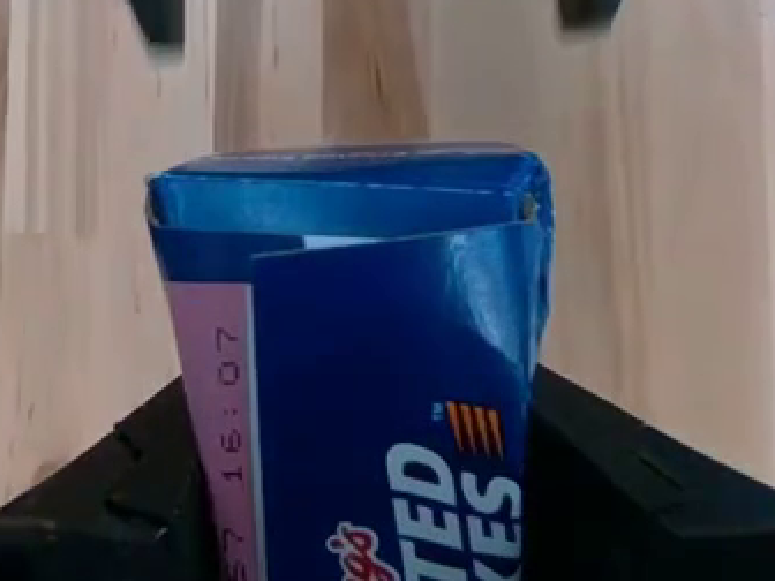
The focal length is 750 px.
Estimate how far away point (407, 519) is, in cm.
6.7
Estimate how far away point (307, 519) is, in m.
0.07
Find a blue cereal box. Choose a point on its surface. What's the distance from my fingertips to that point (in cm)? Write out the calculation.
Where the fingertips would meet: pixel (365, 362), depth ≈ 10.9 cm
Blue cereal box: pixel (354, 257), depth ≈ 6.5 cm
Ahead = object depth - fingertip depth = 6.5 - 10.9 = -4.4 cm
Right of the fingertips ≈ -0.5 cm
Down from the fingertips ≈ -1.7 cm
Straight-line distance = √(ahead² + right² + down²) = √((-4.4)² + (-0.5)² + (-1.7)²) = 4.7 cm
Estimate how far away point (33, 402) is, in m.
0.31
